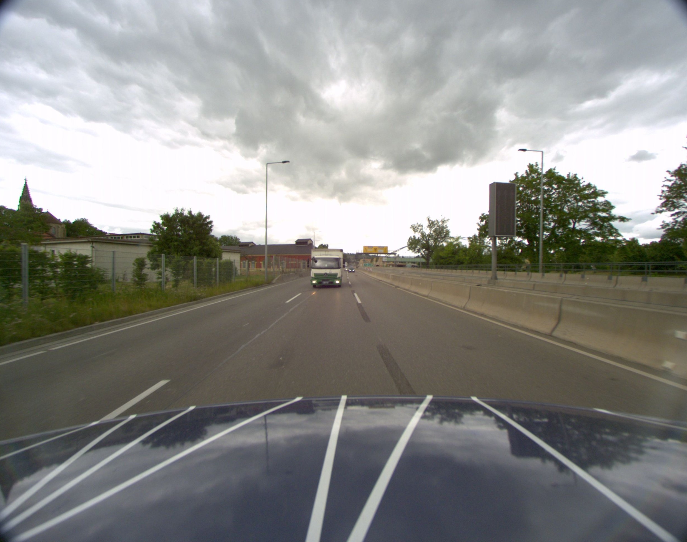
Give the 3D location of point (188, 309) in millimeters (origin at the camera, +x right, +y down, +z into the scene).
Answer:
(-6466, 1591, 10576)

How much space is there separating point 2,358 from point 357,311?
8.17m

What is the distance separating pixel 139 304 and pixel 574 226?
35.3 metres

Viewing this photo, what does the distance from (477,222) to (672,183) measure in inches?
629

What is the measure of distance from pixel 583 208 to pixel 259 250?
238ft

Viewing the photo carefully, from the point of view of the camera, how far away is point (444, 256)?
54487 millimetres

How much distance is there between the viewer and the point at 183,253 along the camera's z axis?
80.2ft

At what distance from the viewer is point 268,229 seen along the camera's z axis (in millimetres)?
22920

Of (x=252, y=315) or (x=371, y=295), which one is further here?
(x=371, y=295)

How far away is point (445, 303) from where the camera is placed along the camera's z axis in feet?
33.1

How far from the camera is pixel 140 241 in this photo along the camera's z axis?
3062 centimetres

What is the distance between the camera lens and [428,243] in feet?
239

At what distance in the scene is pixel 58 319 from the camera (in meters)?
6.34

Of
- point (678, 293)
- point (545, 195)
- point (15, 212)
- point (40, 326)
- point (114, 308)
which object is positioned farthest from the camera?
point (545, 195)

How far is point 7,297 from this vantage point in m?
6.36

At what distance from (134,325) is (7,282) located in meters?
2.83

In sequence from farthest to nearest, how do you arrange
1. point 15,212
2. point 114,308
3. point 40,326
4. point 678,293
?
1. point 15,212
2. point 678,293
3. point 114,308
4. point 40,326

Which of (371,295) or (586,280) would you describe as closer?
(371,295)

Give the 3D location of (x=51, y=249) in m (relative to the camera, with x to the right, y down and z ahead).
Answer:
(-34.61, -2.58, 30.12)

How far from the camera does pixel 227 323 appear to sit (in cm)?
803

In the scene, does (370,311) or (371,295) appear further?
(371,295)

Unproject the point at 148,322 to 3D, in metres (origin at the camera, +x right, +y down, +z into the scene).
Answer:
(-6.29, 1.64, 8.19)

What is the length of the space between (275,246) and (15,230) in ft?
206
